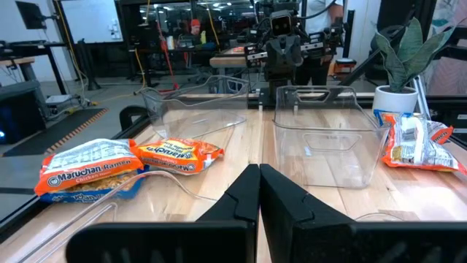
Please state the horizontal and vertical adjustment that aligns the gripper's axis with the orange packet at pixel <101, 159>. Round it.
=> Shift 22 cm to the left and 10 cm down.
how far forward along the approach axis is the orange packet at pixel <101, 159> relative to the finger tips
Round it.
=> About 23 cm along the axis.
